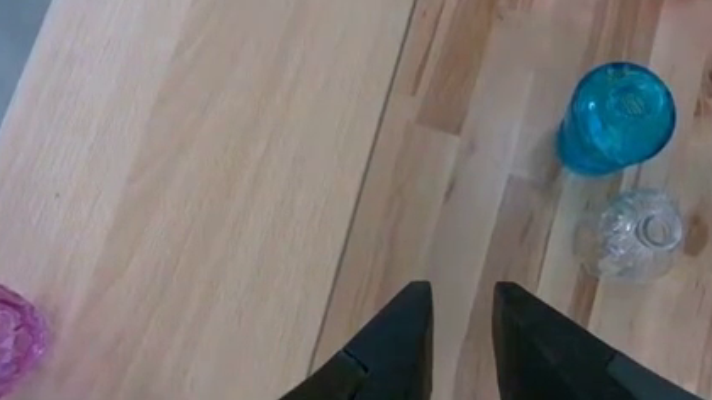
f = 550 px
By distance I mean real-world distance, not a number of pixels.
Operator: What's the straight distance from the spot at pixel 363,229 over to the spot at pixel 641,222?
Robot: 20.2 centimeters
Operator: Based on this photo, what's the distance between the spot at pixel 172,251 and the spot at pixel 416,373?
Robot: 24.4 centimeters
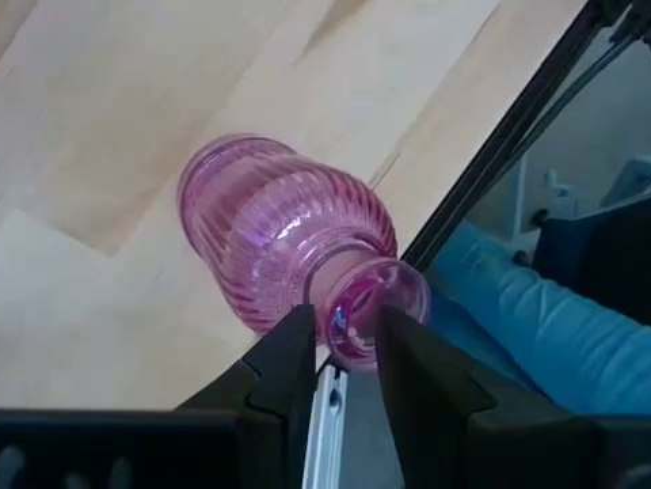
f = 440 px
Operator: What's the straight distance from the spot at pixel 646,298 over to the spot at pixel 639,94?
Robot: 104.7 centimeters
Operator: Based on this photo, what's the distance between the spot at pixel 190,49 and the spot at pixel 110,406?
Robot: 18.1 centimeters
